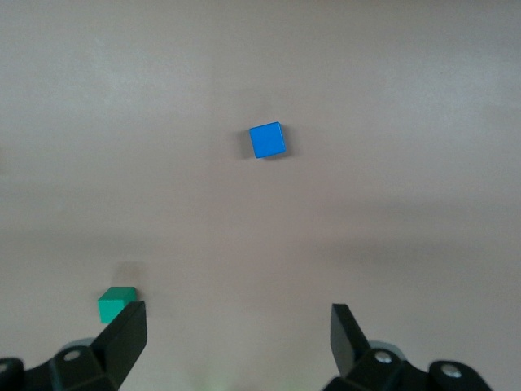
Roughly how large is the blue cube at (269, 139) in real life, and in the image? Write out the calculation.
Real span ~ 5.0 cm
Endpoints: (252, 144), (282, 136)
Apparent span = sqrt((282 - 252)**2 + (144 - 136)**2) = 31 px
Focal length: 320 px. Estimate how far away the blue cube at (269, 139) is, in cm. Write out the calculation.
Distance from the camera = focal length * real span / apparent span = 320 * 5.0 / 31 = 51.6 cm
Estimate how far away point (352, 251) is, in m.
0.599
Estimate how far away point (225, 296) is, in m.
0.622
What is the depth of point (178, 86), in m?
0.536
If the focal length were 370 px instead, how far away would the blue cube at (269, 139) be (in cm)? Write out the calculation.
Distance from the camera = focal length * real span / apparent span = 370 * 5.0 / 31 = 59.7 cm
